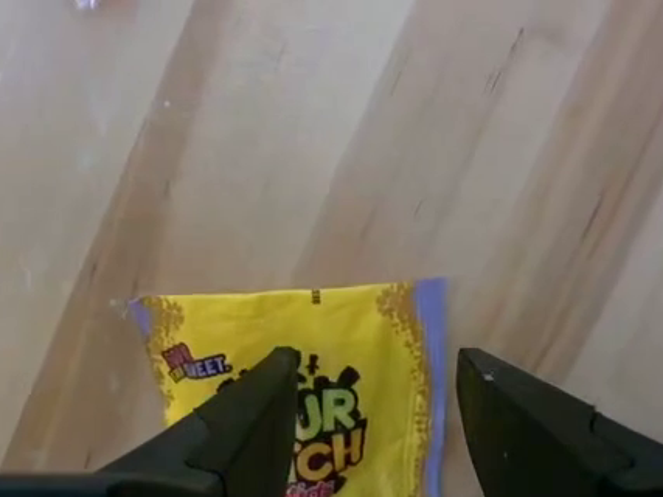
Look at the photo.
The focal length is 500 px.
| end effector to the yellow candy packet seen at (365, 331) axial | 1.3cm. |
